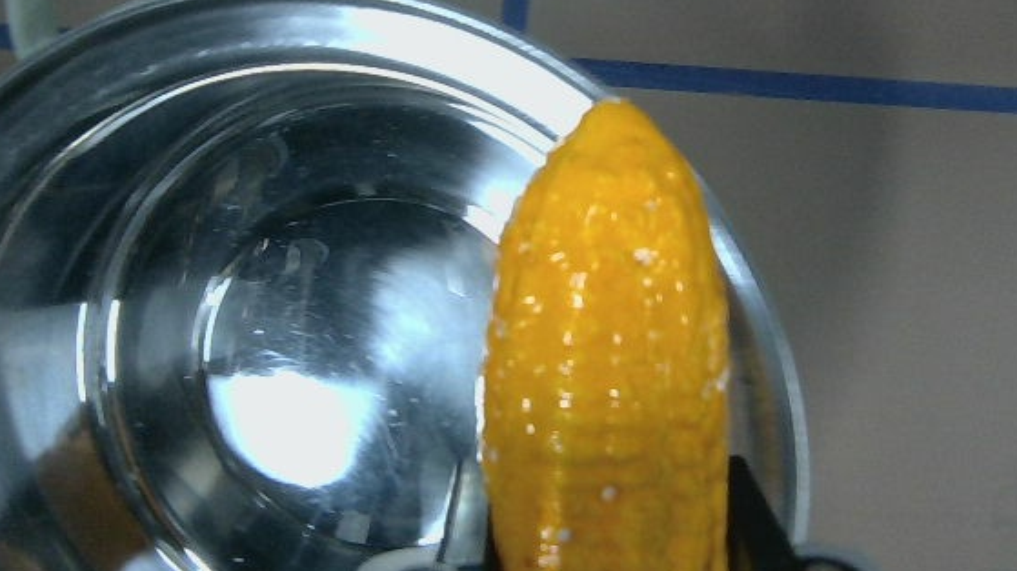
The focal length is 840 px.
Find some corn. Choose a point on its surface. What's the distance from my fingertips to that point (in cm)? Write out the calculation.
Where the fingertips would meet: pixel (601, 514), depth ≈ 16.0 cm
Corn: pixel (603, 439), depth ≈ 12.6 cm
Forward = object depth − fingertip depth = 12.6 − 16.0 = -3.4 cm
Right of the fingertips ≈ -0.2 cm
Down from the fingertips ≈ -2.4 cm
Distance = √(forward² + right² + down²) = √((-3.4)² + (-0.2)² + (-2.4)²) = 4.2 cm
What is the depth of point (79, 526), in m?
0.26
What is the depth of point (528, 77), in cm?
20.5
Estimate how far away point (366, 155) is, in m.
0.27
